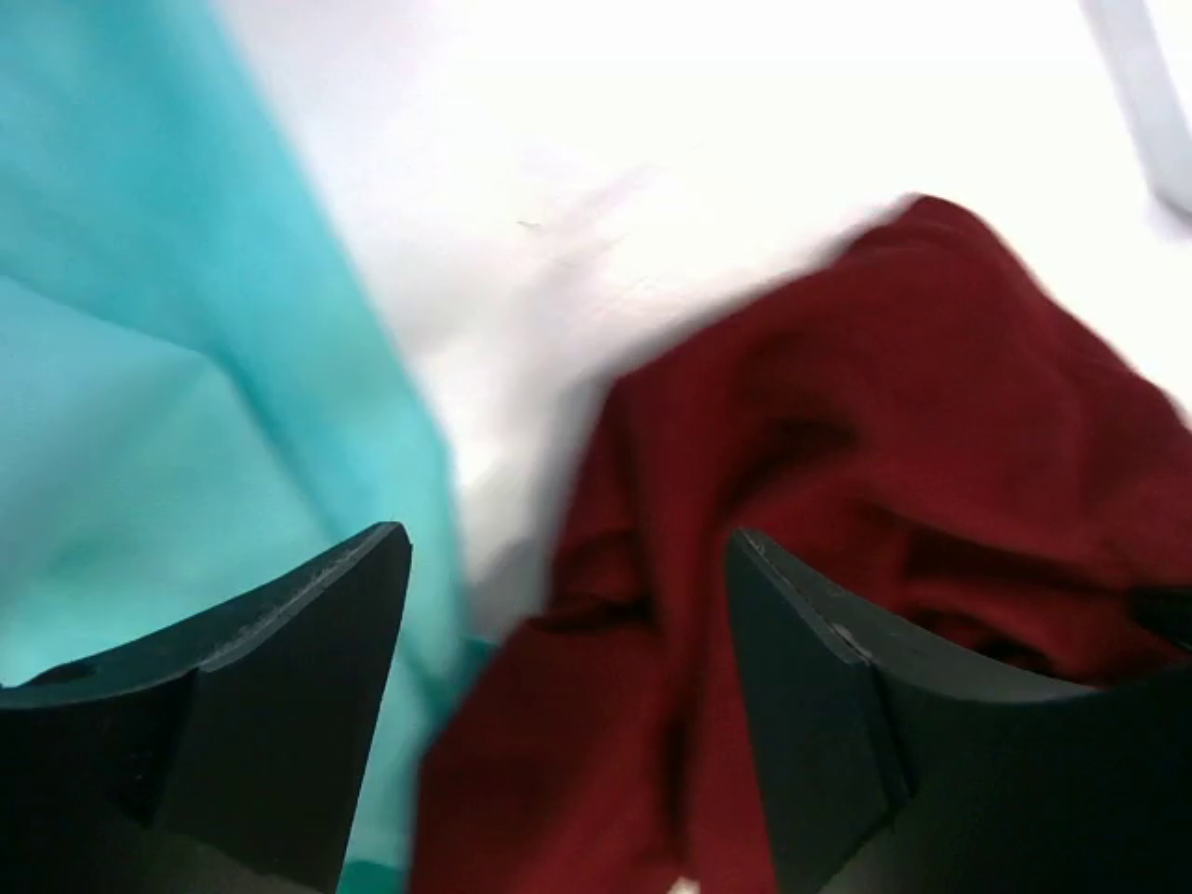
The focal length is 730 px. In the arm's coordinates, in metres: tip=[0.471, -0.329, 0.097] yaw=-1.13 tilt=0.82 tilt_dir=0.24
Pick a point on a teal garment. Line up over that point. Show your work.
Teal garment: at (213, 414)
Where the gripper would land: (524, 495)
Error right in the picture ≈ -0.079 m
Error up in the picture ≈ 0.024 m
Picture right, in the arm's axes = (cos(yaw), sin(yaw)) = (cos(-1.13), sin(-1.13)) = (0.427, -0.904)
Picture up, in the arm's axes = (-sin(yaw), cos(yaw)) = (0.904, 0.427)
Move = error right * picture right + error up * picture up = -0.079 * (0.427, -0.904) + 0.024 * (0.904, 0.427) = (-0.012, 0.082) m
New position = tip + move = (0.471, -0.329) + (-0.012, 0.082) = (0.459, -0.247) m
Distance to move = sqrt((-0.012)^2 + 0.082^2) = 0.083 m
Lined up before the move (within 0.02 m)? 0.083 >= 0.02, so no
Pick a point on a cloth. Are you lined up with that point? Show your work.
Cloth: at (900, 414)
Where the gripper would land: (524, 495)
Error right in the picture ≈ 0.097 m
Error up in the picture ≈ 0.024 m
Picture right, in the arm's axes = (cos(yaw), sin(yaw)) = (cos(-1.13), sin(-1.13)) = (0.427, -0.904)
Picture up, in the arm's axes = (-sin(yaw), cos(yaw)) = (0.904, 0.427)
Move = error right * picture right + error up * picture up = 0.097 * (0.427, -0.904) + 0.024 * (0.904, 0.427) = (0.063, -0.077) m
New position = tip + move = (0.471, -0.329) + (0.063, -0.077) = (0.534, -0.406) m
Distance to move = sqrt(0.063^2 + (-0.077)^2) = 0.099 m
Lined up (within 0.02 m)? 0.099 >= 0.02, so no
